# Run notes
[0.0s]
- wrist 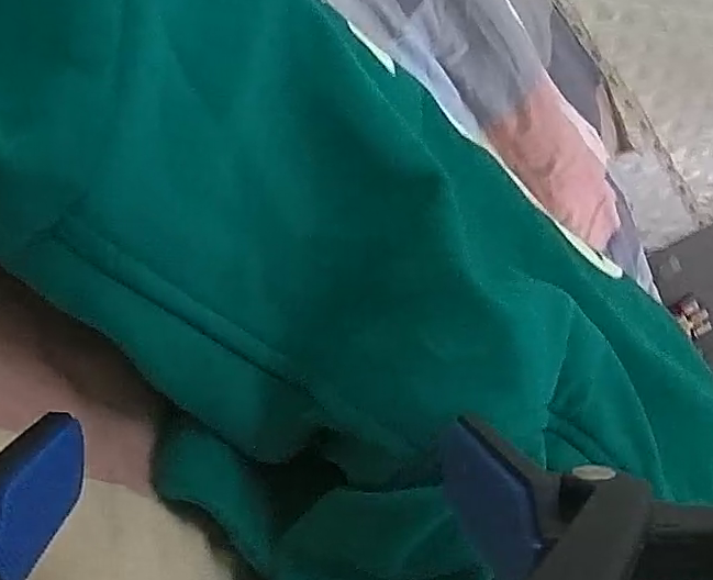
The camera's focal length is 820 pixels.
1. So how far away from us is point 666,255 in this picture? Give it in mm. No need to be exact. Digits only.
1569
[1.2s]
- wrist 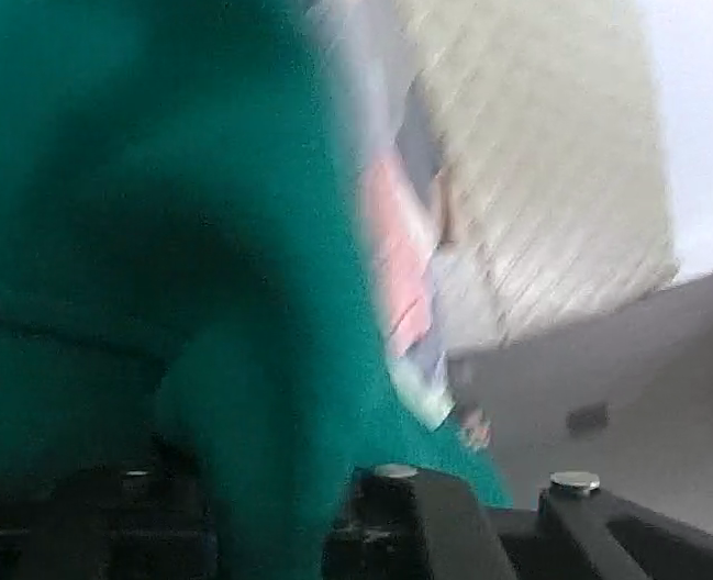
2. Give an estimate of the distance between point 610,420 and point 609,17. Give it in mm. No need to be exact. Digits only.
930
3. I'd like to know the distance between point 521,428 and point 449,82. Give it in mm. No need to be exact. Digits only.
847
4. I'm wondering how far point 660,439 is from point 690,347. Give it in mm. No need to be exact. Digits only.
228
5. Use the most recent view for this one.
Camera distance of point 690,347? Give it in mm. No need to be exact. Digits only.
1626
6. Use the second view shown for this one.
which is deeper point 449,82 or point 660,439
point 660,439
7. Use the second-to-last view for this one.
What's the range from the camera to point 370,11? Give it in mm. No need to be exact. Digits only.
754
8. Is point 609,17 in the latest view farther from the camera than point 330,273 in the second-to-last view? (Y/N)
Y
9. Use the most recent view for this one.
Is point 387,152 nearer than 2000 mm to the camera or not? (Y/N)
Y
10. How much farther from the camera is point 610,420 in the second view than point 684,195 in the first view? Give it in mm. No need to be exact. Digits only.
290
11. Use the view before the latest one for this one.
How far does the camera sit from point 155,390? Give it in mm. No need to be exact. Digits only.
265
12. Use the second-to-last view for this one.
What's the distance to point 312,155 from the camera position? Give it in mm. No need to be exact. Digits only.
245
